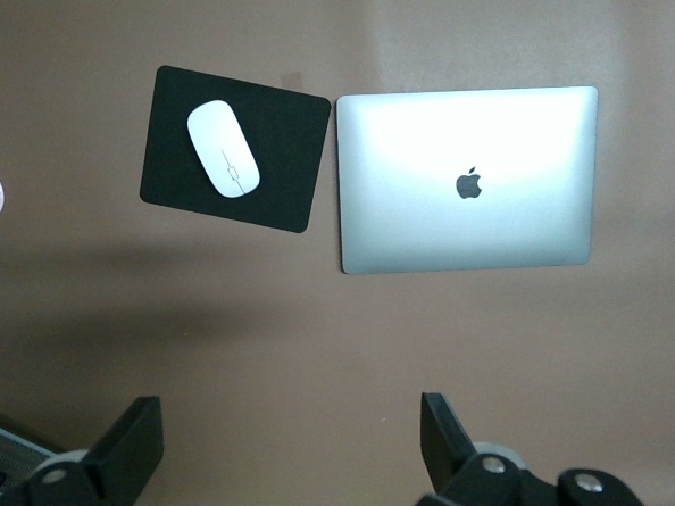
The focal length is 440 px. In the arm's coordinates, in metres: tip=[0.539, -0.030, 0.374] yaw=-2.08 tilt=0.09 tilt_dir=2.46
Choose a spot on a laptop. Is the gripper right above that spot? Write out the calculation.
Laptop: at (458, 179)
Spot straight below the gripper: (318, 235)
Error right in the image ≈ 0.168 m
Error up in the image ≈ 0.066 m
Image right, in the arm's axes = (cos(yaw), sin(yaw)) = (cos(-2.08), sin(-2.08)) = (-0.487, -0.873)
Image up, in the arm's axes = (-sin(yaw), cos(yaw)) = (0.873, -0.487)
Move = error right * image right + error up * image up = 0.168 * (-0.487, -0.873) + 0.066 * (0.873, -0.487) = (-0.024, -0.179) m
Target = tip + move = (0.539, -0.030) + (-0.024, -0.179) = (0.515, -0.209) m
Distance to move = sqrt((-0.024)^2 + (-0.179)^2) = 0.181 m
Lined up (within 0.02 m)? 0.181 >= 0.02, so no
